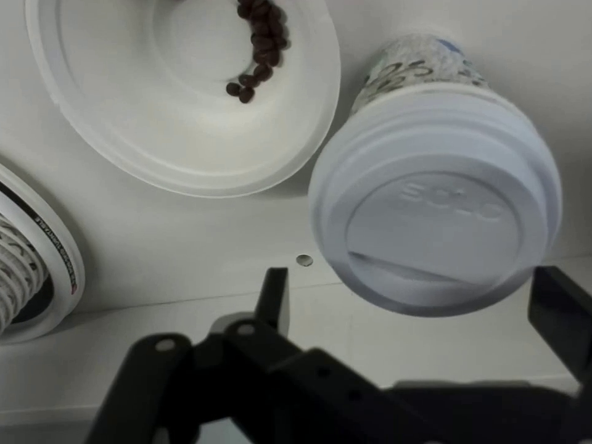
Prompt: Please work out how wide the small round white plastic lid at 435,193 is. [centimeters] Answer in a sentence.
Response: The true width of the small round white plastic lid at 435,193 is 8cm.

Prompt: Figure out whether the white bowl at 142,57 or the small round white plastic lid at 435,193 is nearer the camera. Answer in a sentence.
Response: Looking at the small round white plastic lid at 435,193 and the white bowl at 142,57, what sits nearer the lens is the small round white plastic lid.

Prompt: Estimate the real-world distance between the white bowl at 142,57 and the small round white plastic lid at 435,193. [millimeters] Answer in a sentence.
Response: The segment joining the white bowl at 142,57 and the small round white plastic lid at 435,193 has a length of 212mm.

